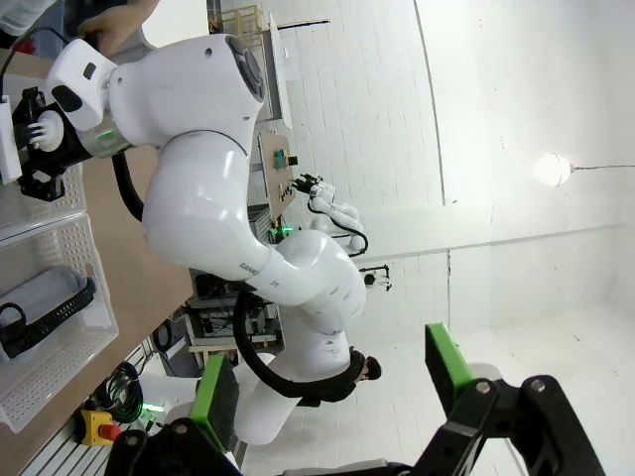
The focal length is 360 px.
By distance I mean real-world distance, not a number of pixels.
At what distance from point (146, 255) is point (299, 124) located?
10.585ft

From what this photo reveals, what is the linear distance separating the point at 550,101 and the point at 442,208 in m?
1.808

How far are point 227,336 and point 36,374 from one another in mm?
2499

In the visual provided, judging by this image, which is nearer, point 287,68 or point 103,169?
point 103,169

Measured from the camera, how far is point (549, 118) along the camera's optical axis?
10.740 ft

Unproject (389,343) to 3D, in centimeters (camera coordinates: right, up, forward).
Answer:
(83.2, -119.1, 413.1)

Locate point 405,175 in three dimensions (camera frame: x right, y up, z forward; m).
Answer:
(0.913, 0.729, 3.720)

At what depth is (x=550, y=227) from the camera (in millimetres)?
3574

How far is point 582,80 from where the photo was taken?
10.037 ft

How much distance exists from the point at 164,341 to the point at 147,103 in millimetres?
2390

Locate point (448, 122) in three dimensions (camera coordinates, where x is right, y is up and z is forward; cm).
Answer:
(136.8, 128.0, 350.2)

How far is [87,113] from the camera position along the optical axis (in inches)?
10.32

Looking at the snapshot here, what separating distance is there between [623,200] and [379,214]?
3177mm

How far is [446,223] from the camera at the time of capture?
3.780 metres

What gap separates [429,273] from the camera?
3.919 metres

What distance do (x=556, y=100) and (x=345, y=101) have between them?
7.901 feet

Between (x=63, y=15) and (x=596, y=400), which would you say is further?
(x=596, y=400)

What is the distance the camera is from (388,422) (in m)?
2.769

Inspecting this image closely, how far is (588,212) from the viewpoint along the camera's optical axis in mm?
3428

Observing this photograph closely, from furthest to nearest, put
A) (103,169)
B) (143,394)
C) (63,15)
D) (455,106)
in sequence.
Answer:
(455,106) > (63,15) > (143,394) > (103,169)

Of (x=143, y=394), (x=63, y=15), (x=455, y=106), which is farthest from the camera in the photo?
(x=455, y=106)

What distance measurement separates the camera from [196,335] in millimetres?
2800

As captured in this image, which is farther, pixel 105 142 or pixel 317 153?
pixel 317 153
